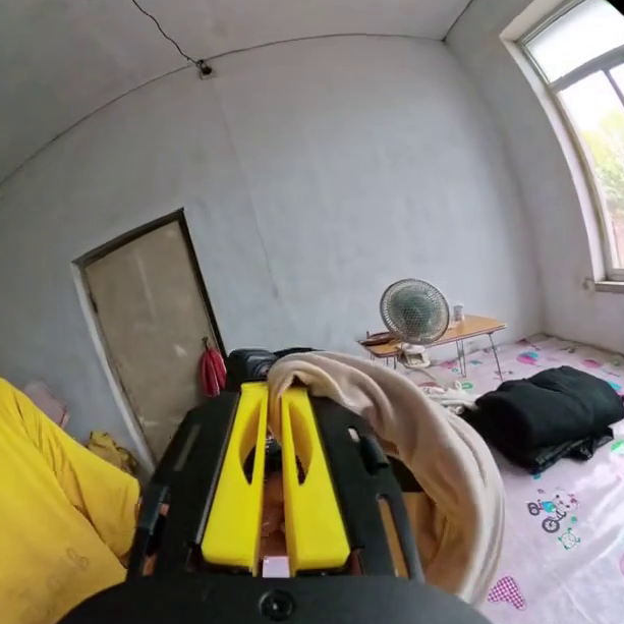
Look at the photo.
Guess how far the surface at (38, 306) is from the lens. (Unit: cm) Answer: It's about 164.5cm away.
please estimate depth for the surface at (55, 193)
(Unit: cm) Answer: Its depth is about 163.6cm.
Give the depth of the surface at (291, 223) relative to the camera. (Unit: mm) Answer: Somewhere near 1963mm.
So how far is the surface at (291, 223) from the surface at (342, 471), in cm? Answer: Straight line: 200.7cm.
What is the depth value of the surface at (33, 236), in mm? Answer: The camera is 1606mm from the surface at (33, 236).
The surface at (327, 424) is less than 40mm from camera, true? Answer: no
